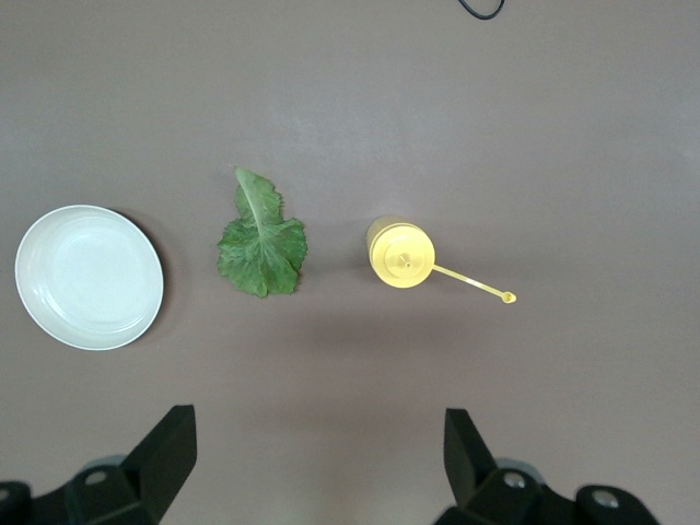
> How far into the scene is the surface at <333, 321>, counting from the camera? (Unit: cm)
59
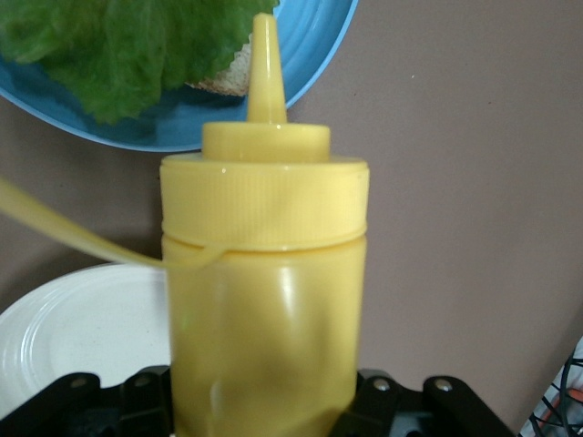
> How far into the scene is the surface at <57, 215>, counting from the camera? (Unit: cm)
21
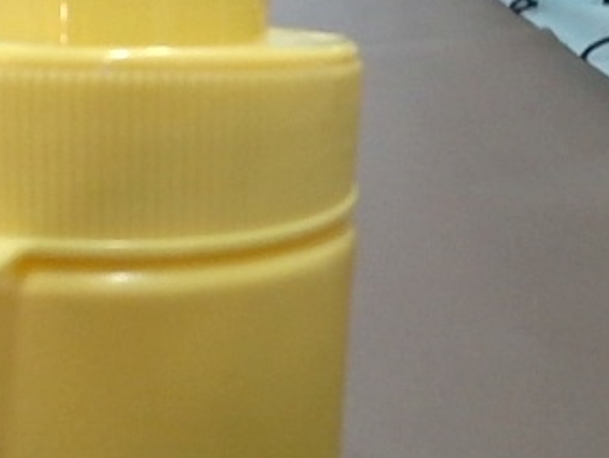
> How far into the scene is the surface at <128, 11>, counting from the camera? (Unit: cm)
7
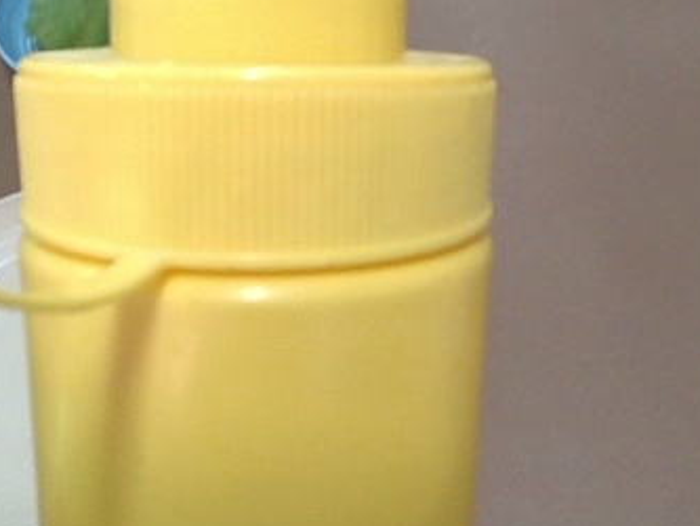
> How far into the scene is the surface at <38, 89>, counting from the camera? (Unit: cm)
7
